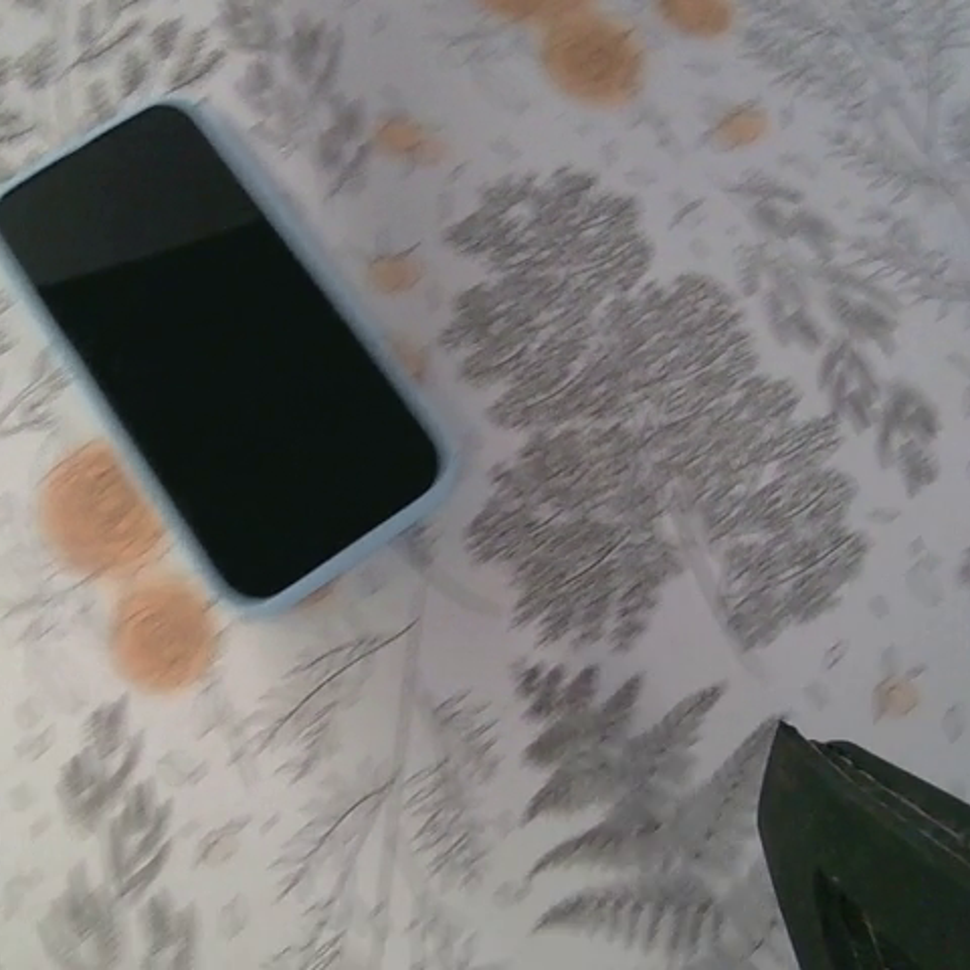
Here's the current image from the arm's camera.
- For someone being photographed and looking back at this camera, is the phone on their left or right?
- right
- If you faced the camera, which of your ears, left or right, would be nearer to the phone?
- right
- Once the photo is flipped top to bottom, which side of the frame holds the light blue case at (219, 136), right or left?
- left
